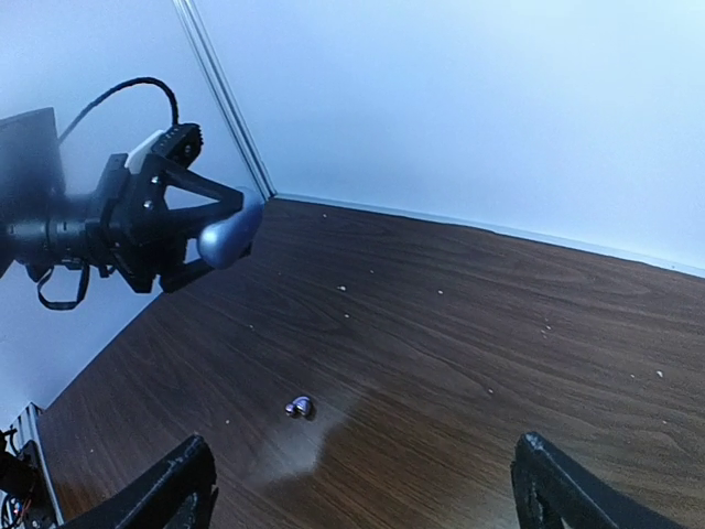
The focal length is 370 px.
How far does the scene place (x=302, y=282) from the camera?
1.818 feet

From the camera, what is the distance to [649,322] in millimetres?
318

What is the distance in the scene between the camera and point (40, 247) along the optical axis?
21.8cm

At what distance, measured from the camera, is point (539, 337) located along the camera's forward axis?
360 millimetres

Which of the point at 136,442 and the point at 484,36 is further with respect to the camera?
the point at 136,442

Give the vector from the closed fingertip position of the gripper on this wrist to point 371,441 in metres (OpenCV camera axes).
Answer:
(0.012, 0.118, 0.241)

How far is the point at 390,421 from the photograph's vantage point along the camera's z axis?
34.4cm

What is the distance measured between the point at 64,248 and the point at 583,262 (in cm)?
54.2

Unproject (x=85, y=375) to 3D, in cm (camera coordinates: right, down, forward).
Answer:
(-49.9, 20.7, 53.8)

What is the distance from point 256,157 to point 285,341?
501 millimetres

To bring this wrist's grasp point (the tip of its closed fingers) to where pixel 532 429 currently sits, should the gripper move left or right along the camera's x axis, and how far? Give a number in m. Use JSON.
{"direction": "right", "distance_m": 0.156}

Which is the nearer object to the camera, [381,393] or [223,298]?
[381,393]

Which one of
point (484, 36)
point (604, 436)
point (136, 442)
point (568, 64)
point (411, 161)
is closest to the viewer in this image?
point (604, 436)

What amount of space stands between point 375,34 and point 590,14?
284mm

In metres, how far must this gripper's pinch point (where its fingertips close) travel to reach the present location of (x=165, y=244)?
0.25

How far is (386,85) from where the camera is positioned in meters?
0.50

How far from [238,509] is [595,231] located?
0.54 m

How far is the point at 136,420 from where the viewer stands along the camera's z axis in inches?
16.88

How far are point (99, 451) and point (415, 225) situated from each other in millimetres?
592

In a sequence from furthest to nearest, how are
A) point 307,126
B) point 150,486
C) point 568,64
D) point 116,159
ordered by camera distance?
1. point 307,126
2. point 568,64
3. point 116,159
4. point 150,486

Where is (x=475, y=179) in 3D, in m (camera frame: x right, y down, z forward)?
(0.170, -0.120, 0.513)

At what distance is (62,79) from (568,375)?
2.874 ft

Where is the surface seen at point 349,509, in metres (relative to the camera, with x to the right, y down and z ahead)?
(-0.007, 0.221, 0.284)

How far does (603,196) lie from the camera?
40.0 centimetres

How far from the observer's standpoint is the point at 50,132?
0.21m

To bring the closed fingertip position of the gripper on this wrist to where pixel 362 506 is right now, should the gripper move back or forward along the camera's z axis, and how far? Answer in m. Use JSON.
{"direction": "forward", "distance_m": 0.192}
